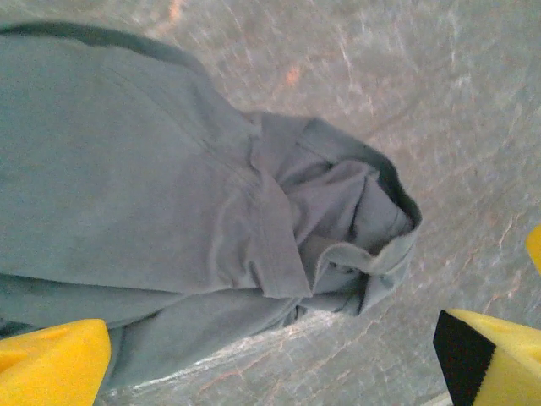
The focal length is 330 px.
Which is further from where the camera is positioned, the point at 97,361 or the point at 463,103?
the point at 463,103

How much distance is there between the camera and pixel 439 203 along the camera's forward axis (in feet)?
1.168

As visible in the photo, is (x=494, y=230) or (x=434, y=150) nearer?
(x=434, y=150)

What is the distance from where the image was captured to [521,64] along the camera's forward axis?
0.395 meters

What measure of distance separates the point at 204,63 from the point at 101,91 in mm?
85

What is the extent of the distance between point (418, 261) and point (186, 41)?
1.009ft

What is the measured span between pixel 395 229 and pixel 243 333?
150 mm

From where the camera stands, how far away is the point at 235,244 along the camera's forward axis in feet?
0.806

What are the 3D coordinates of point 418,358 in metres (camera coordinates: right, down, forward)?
(0.161, 0.163, 0.349)

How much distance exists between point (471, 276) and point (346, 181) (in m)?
0.212

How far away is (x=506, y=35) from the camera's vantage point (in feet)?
1.270

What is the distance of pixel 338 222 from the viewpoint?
0.276 metres

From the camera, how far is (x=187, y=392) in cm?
27.5

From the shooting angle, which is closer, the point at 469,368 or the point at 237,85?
the point at 469,368

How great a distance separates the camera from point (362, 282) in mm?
296

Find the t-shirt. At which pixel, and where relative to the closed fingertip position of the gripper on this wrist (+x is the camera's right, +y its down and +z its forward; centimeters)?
[152, 170], offset (-8.3, -5.9, 14.5)

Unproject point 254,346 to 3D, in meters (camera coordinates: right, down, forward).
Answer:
(-0.010, 0.126, 0.293)

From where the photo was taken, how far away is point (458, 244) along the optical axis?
365 millimetres
